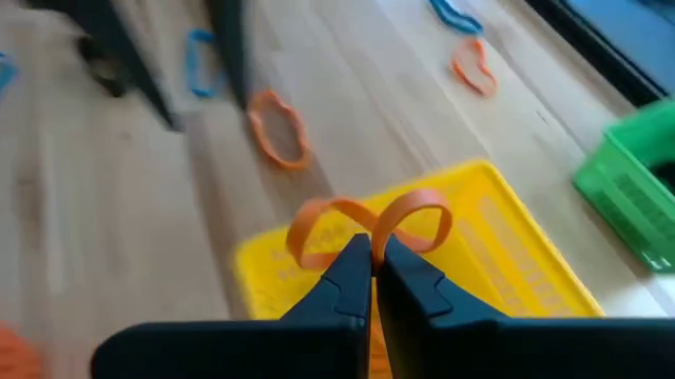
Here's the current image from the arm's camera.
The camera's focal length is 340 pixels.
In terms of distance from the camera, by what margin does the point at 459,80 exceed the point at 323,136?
5.3 centimetres
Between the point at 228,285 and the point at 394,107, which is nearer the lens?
the point at 228,285
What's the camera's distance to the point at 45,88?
25.4 centimetres
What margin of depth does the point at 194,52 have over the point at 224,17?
14.9 centimetres
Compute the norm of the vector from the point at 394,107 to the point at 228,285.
19.1 centimetres
